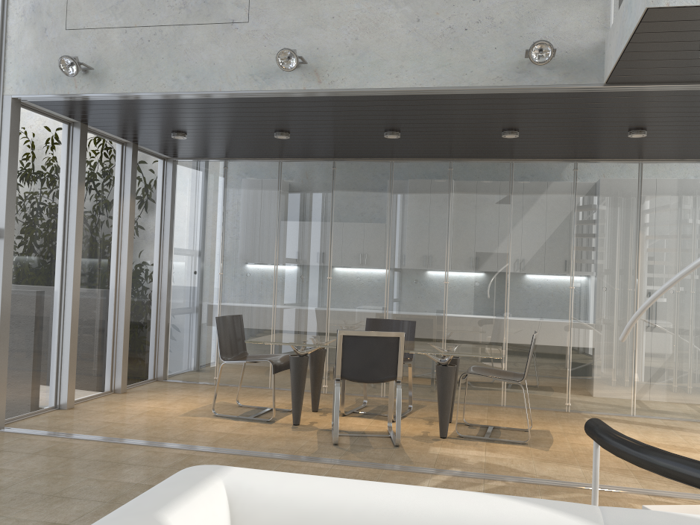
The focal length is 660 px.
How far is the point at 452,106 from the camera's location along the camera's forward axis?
5116 mm

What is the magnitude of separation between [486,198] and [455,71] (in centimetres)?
282

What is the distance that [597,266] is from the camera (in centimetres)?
698

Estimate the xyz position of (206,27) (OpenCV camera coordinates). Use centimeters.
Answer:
(-108, -178, 503)

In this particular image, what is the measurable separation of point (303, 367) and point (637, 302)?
363cm

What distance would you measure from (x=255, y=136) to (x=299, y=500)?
5.06m

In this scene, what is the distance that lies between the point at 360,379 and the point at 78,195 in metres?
3.23

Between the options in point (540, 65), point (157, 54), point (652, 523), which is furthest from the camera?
point (157, 54)

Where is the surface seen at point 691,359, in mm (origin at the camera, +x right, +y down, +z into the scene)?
(3510, 1000, 6744)

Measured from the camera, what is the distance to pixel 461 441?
5548mm

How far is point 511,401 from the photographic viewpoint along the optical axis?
7.16m

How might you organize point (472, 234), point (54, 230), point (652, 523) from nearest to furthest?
point (652, 523) → point (54, 230) → point (472, 234)

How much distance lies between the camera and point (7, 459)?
457cm

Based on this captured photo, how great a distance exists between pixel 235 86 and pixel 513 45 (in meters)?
2.03

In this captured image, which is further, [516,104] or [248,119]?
[248,119]

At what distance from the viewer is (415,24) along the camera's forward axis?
15.4 feet

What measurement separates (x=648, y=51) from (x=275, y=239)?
4.88m

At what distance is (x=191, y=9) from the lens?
5064mm

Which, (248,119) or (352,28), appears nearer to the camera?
(352,28)

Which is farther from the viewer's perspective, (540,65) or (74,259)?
(74,259)

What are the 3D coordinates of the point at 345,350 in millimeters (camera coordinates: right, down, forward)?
(-35, 698, 5263)

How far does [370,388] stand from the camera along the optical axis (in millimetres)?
7483

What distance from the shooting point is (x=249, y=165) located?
25.8 ft
